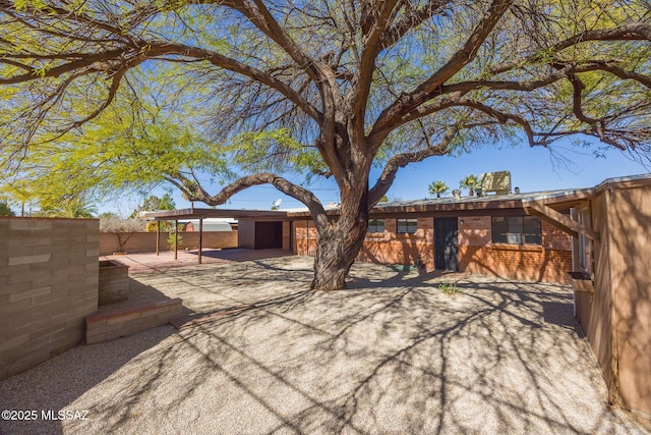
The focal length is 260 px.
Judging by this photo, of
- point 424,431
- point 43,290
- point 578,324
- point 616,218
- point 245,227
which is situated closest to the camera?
point 424,431

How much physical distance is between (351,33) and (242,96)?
407cm

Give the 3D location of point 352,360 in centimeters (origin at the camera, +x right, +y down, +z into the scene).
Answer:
(38, 199, 370)

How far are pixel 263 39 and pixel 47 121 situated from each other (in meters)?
5.00

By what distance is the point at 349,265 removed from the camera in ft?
24.2

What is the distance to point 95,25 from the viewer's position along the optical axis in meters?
3.70

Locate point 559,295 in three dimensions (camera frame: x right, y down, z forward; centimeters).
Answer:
(619, 207, 698)

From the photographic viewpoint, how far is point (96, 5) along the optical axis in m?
3.74

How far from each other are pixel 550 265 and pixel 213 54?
11.5 m

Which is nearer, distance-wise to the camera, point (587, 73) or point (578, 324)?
point (578, 324)

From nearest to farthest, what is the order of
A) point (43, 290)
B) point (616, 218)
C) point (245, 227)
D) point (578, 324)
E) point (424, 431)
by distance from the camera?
point (424, 431) < point (616, 218) < point (43, 290) < point (578, 324) < point (245, 227)

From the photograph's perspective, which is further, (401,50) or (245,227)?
(245,227)

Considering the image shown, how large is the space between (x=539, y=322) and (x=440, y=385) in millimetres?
3214

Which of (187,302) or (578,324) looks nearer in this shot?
(578,324)

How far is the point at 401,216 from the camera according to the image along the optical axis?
490 inches

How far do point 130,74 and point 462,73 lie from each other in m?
8.73

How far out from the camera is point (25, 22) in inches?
125

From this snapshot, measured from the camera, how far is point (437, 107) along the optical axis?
621 centimetres

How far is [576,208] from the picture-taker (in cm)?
536

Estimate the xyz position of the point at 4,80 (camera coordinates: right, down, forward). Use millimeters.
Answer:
(-4489, -1906, 3697)

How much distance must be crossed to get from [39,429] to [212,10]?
22.2 ft

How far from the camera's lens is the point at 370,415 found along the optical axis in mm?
2705

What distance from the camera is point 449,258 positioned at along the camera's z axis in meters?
11.0
